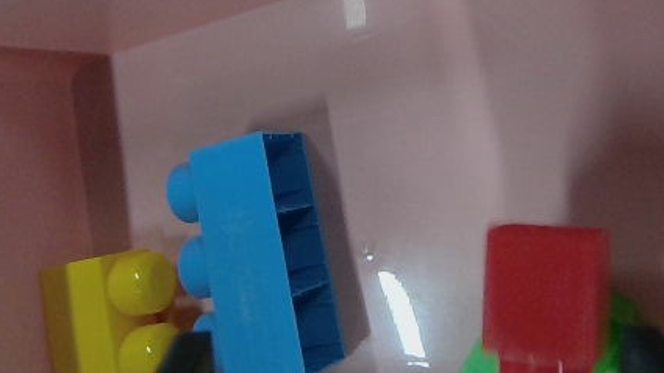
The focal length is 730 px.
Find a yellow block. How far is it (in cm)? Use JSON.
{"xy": [100, 298], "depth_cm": 31.7}
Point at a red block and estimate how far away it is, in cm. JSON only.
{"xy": [546, 272], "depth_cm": 20.6}
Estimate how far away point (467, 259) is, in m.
0.280
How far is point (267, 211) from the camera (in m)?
0.279
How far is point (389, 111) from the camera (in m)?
0.297
